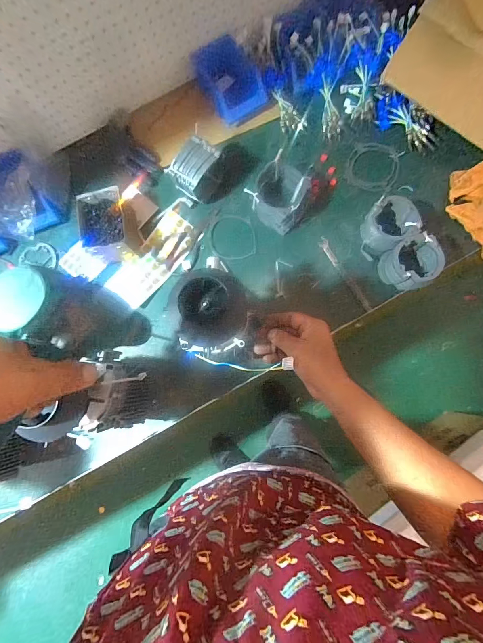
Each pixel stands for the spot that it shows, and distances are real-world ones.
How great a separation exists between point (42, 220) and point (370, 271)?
0.781m

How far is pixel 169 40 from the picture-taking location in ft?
2.417

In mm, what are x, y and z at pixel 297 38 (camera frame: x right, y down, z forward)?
(132, -674, 764)

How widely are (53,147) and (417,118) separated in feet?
2.934

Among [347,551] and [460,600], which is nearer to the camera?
[460,600]

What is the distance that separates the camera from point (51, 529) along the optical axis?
4.372 ft

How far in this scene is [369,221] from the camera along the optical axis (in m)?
0.709

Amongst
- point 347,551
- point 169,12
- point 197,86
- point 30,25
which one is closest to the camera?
point 347,551

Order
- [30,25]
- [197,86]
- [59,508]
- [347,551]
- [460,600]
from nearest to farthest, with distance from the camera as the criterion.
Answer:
[460,600], [347,551], [30,25], [197,86], [59,508]

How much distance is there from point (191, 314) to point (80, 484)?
4.274 feet

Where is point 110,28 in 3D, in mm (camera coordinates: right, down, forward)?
(-270, -604, 663)

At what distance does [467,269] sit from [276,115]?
3.424 feet

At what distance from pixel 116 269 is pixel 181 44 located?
1.798 feet

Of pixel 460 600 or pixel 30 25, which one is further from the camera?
pixel 30 25

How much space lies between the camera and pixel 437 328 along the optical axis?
142.0cm

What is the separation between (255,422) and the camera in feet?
4.560

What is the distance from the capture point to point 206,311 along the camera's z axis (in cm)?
43.0

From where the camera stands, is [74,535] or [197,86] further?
[74,535]

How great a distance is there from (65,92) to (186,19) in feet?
1.034

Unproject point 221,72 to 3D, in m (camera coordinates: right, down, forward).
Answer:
(-0.049, -0.600, 0.775)

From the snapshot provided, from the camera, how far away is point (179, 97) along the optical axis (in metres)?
0.810

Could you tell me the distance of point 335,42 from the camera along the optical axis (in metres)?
0.756

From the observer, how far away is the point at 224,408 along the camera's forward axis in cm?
140.8
